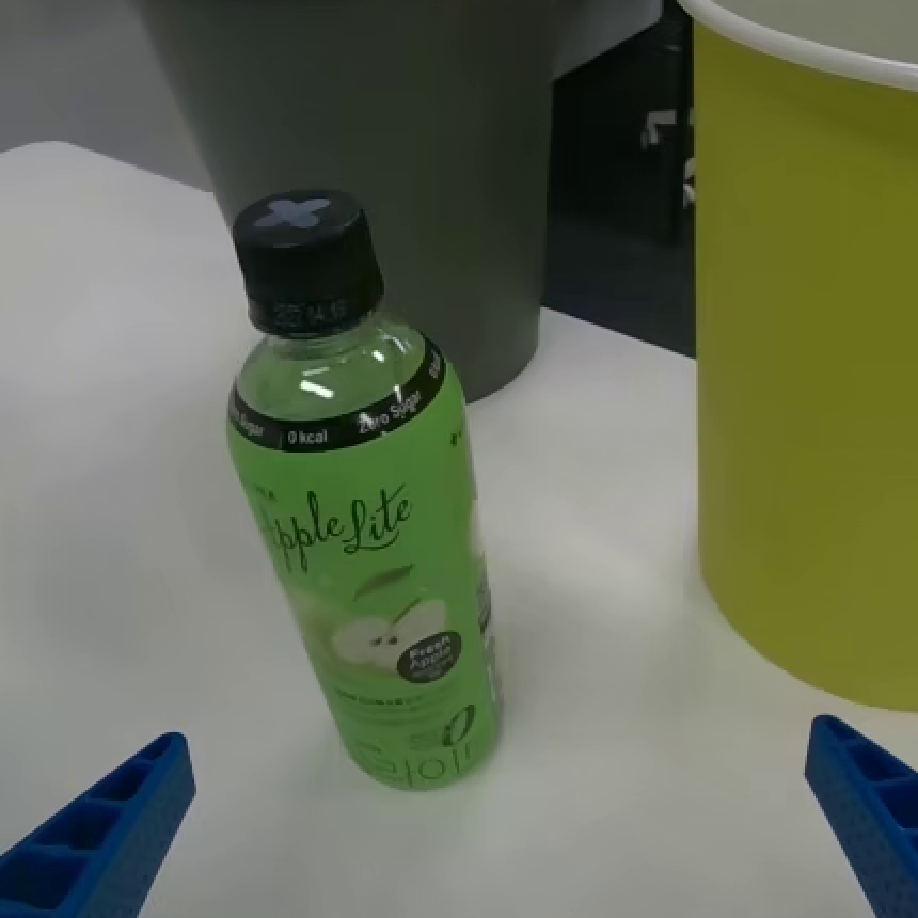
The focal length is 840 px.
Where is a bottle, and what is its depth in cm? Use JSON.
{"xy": [353, 453], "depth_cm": 19.6}
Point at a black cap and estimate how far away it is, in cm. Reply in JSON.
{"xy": [297, 265], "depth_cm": 17.7}
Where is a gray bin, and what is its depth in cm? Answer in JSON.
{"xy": [410, 41], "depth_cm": 32.0}
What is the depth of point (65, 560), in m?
0.407
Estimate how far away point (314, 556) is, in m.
0.216
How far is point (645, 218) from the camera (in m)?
2.175
